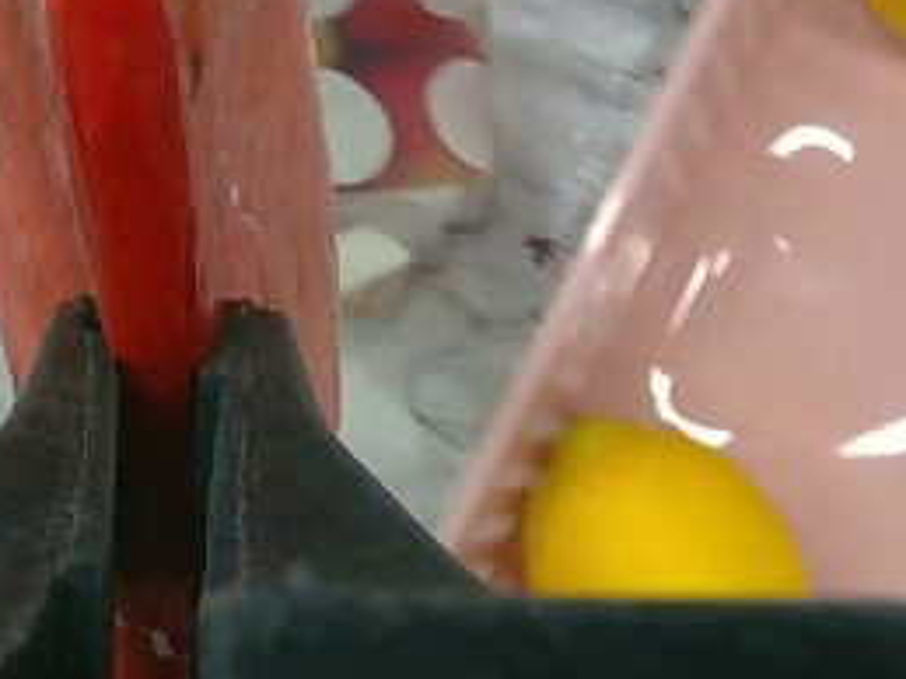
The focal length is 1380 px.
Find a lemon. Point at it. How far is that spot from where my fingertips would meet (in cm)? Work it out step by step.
Where the fingertips would meet: at (198, 340), depth ≈ 14.9 cm
Lemon: at (641, 516), depth ≈ 32.5 cm
Forward = object depth - fingertip depth = 32.5 - 14.9 = 17.6 cm
Right of the fingertips ≈ 9.9 cm
Down from the fingertips ≈ 6.5 cm
Straight-line distance = √(forward² + right² + down²) = √(17.6² + 9.9² + 6.5²) = 21.2 cm
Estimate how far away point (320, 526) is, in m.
0.086
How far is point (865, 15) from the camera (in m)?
0.390
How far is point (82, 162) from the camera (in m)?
0.113
